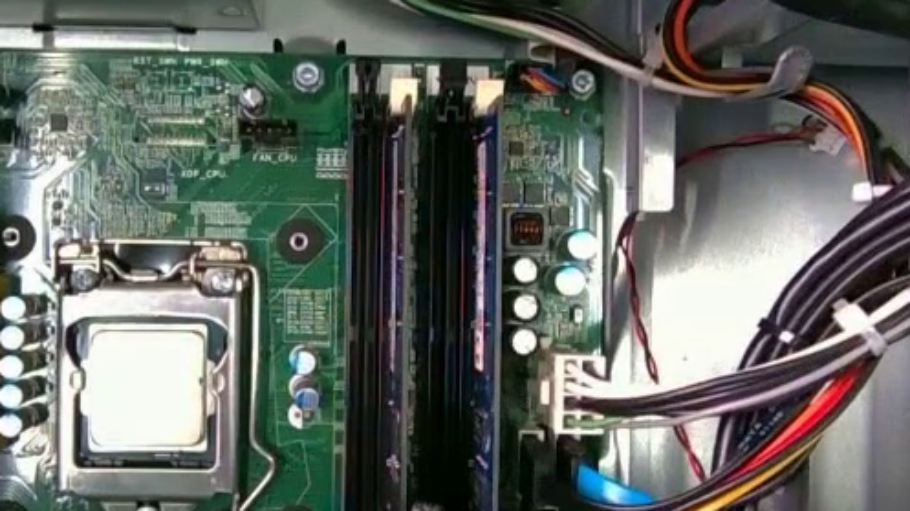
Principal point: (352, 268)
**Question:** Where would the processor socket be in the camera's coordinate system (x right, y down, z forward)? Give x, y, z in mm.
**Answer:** [-53, 33, 184]

